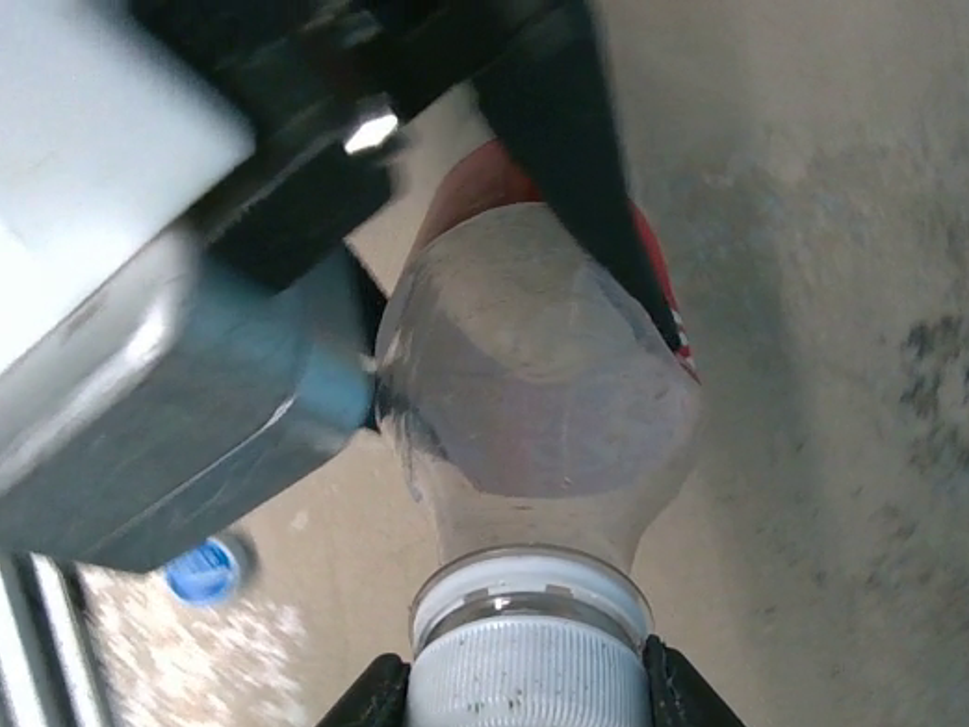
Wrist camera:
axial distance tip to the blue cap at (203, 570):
6.1 in.
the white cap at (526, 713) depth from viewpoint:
3.1 in.
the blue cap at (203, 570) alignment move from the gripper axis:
Left: 5.0 in, down: 4.1 in.
